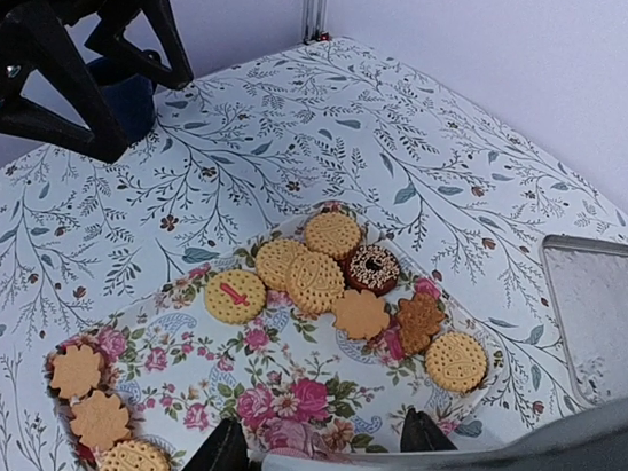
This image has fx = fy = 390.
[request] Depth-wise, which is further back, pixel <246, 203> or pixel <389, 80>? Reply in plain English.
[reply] Pixel <389, 80>, I'd say.
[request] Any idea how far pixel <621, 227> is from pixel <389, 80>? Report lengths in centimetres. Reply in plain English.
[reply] Just about 39.2 centimeters.
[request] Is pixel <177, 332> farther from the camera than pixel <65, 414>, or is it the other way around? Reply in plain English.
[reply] Pixel <177, 332> is the more distant one.
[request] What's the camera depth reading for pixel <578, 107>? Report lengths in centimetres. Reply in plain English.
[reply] About 41.5 centimeters from the camera.
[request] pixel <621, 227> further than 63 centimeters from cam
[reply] No.
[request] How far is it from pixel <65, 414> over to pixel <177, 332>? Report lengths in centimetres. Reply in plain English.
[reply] Approximately 10.5 centimeters.
